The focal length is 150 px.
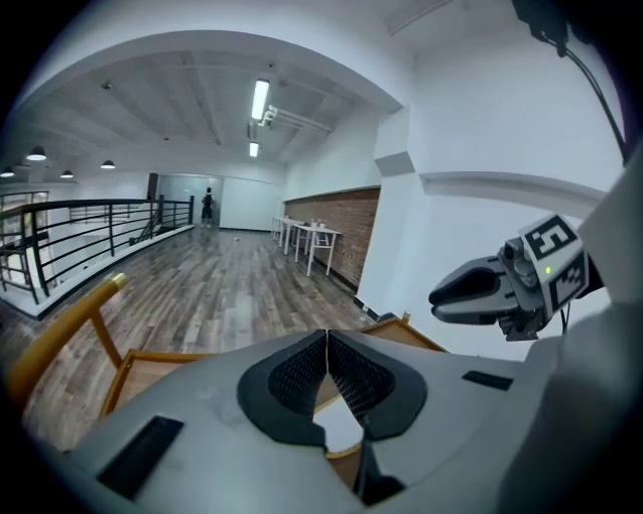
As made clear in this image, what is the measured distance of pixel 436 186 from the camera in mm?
1091

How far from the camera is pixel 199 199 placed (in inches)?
174.49

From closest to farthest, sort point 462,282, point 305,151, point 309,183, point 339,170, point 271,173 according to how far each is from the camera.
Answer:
point 462,282, point 339,170, point 309,183, point 305,151, point 271,173

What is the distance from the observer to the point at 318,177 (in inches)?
117.68

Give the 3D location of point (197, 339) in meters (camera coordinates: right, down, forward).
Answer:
(-0.915, 0.601, 0.869)

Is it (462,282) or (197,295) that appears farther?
(197,295)

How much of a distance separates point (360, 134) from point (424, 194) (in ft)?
4.65

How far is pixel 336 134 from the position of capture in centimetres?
241.9

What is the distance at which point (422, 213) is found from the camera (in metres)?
1.23

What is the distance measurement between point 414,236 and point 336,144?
7.378 feet

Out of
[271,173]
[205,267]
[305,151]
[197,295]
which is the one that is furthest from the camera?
[271,173]

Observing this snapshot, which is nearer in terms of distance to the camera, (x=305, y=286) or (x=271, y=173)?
(x=305, y=286)

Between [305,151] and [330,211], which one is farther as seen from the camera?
[305,151]

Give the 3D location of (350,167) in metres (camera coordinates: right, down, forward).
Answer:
(0.418, -1.318, 2.053)

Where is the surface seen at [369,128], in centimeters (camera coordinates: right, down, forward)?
(64.0, -175.1, 166.9)

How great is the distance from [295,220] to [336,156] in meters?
2.58

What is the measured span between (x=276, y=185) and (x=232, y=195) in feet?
5.33

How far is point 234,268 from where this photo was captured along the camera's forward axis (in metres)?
2.21

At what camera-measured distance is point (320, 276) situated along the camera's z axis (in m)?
2.48

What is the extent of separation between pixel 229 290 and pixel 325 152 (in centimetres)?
301.0

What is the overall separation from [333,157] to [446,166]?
210.9 centimetres

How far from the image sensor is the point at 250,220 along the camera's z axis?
5.26 meters

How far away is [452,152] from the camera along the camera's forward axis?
81.0 centimetres
